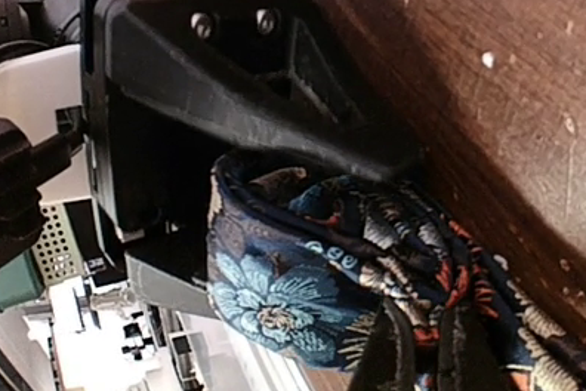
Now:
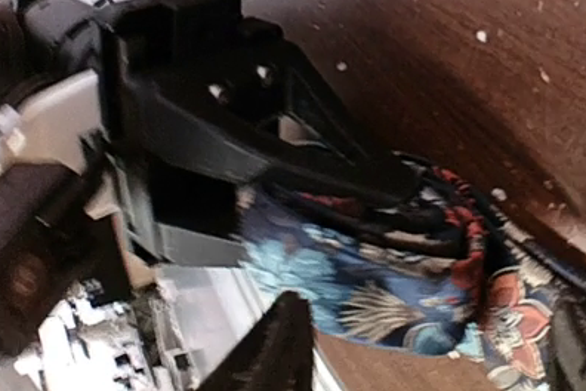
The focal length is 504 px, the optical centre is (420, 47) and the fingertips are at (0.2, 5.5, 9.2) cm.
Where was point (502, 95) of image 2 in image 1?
[511, 141]
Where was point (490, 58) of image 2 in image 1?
[498, 91]
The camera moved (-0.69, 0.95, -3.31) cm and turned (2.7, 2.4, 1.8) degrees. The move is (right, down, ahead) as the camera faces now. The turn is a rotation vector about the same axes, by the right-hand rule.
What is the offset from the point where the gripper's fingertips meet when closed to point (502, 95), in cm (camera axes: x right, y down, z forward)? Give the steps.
Same point in image 1: (511, 141)
Lens distortion: small
Corrected for the turn = (511, 141) rotated by (-2.7, -2.4, -1.8) degrees = (493, 162)
Shift in y = 162 - 95 = 67 px
Pixels from centre = 162 - 47 = 115 px
Depth = (focal length × move down - pixels from centre × move ahead) / shift = (504 × 0.95 - 115 × (-3.31)) / 67 = (478.8 - (-380.65)) / 67 = 859.45 / 67 = 12.8 cm
Right of the camera = (x - centre x) × depth / focal length = (502 - 420) × 12.8 / 504 = 2.1 cm
Down from the camera = (y - centre y) × depth / focal length = (95 - 47) × 12.8 / 504 = 1.2 cm
Offset = (right, down, depth) - fingertips = (2.1, 1.2, 12.8) - (0.2, 5.5, 9.2) = (1.9, -4.3, 3.6) cm
Is that point where the fingertips would close? no
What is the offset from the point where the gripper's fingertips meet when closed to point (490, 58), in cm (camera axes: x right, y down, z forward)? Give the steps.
Same point in image 1: (498, 91)
Lens distortion: small
Corrected for the turn = (498, 91) rotated by (-2.7, -2.4, -1.8) degrees = (479, 113)
Shift in y = 113 - 58 = 55 px
Pixels from centre = 113 - 47 = 66 px
Depth = (focal length × move down - pixels from centre × move ahead) / shift = (504 × 0.95 - 66 × (-3.31)) / 55 = (478.8 - (-218.46)) / 55 = 697.26 / 55 = 12.7 cm
Right of the camera = (x - centre x) × depth / focal length = (490 - 420) × 12.7 / 504 = 1.8 cm
Down from the camera = (y - centre y) × depth / focal length = (58 - 47) × 12.7 / 504 = 0.3 cm
Offset = (right, down, depth) - fingertips = (1.8, 0.3, 12.7) - (0.2, 5.5, 9.2) = (1.6, -5.2, 3.5) cm
Is that point where the fingertips would close? no
